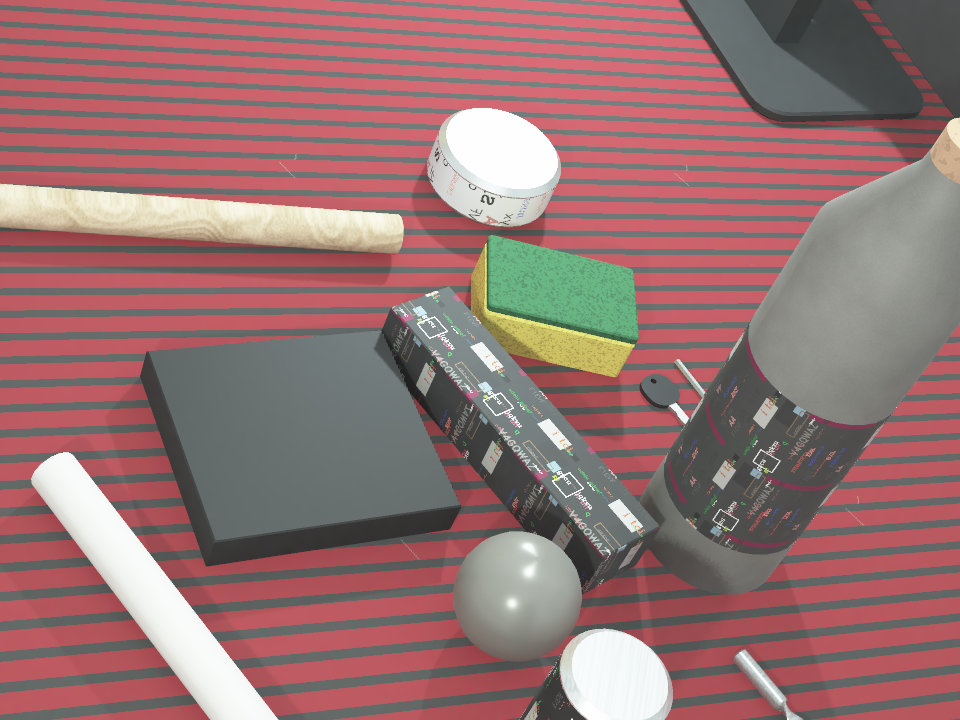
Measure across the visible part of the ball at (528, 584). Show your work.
Actual size: about 6.5 cm
Edges: (472, 641), (562, 551)
Size in the image = sqrt((562 - 472)^2 + (641 - 551)^2) = 127 px
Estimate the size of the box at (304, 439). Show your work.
Actual size: about 14.4 cm
Edges: (169, 460), (422, 421)
Size in the image = sqrt((422 - 169)^2 + (460 - 421)^2) = 256 px
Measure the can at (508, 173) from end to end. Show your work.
Actual size: about 8.4 cm
Edges: (434, 144), (553, 191)
Size in the image = sqrt((553 - 434)^2 + (191 - 144)^2) = 128 px
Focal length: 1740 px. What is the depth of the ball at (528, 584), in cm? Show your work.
Depth = focal length * actual size / size in the image = 1740 * 6.5 / 127 = 89.1 cm
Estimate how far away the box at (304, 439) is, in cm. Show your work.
Depth = focal length * actual size / size in the image = 1740 * 14.4 / 256 = 97.9 cm
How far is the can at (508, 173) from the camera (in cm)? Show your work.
Depth = focal length * actual size / size in the image = 1740 * 8.4 / 128 = 114.2 cm
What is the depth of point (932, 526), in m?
1.083
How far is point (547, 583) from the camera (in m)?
0.873
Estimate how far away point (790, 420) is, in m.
0.889
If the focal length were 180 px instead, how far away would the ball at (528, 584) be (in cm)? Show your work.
Depth = focal length * actual size / size in the image = 180 * 6.5 / 127 = 9.2 cm
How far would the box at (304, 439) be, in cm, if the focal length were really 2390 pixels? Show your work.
Depth = focal length * actual size / size in the image = 2390 * 14.4 / 256 = 134.4 cm
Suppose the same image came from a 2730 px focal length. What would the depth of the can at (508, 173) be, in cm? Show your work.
Depth = focal length * actual size / size in the image = 2730 * 8.4 / 128 = 179.2 cm
